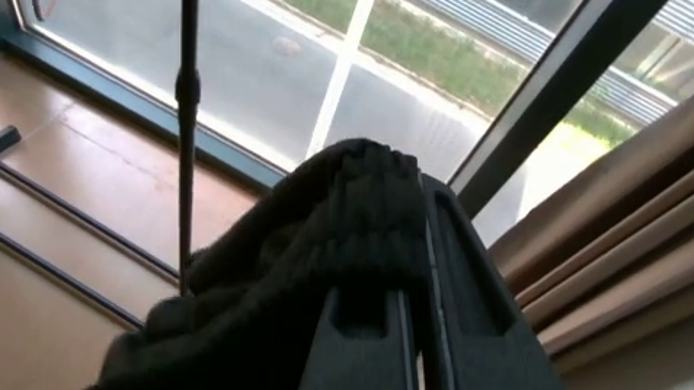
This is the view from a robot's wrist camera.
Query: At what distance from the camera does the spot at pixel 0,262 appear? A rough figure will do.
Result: ~1.16 m.
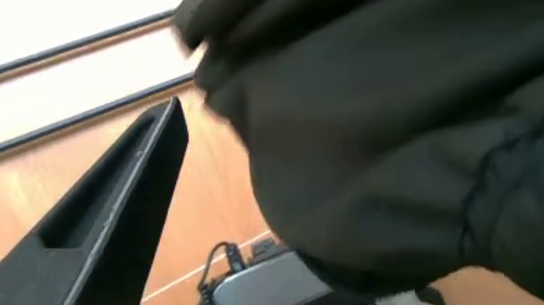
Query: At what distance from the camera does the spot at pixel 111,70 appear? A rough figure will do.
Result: ~1.06 m.
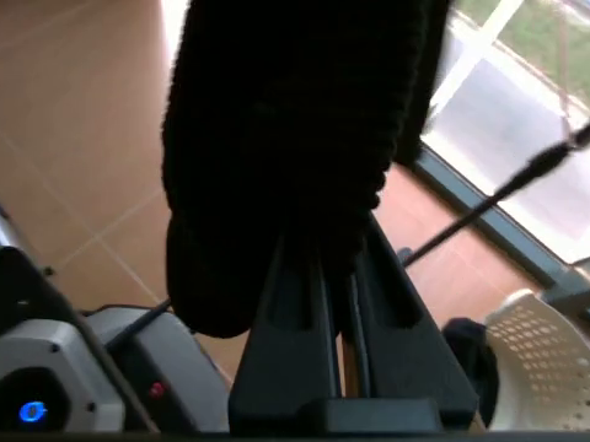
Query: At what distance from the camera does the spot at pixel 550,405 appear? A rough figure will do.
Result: ~1.10 m.
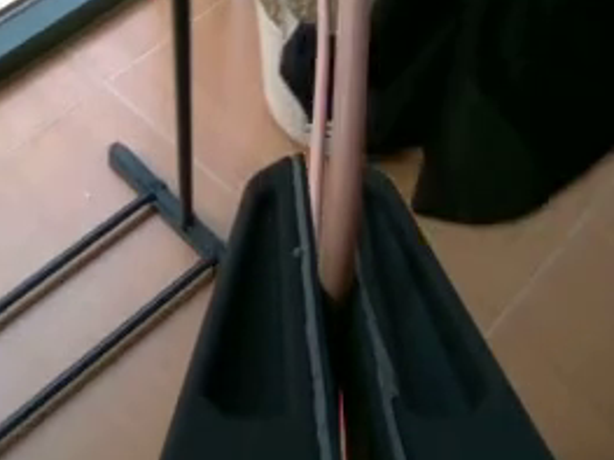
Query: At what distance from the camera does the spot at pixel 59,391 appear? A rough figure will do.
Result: ~1.11 m.
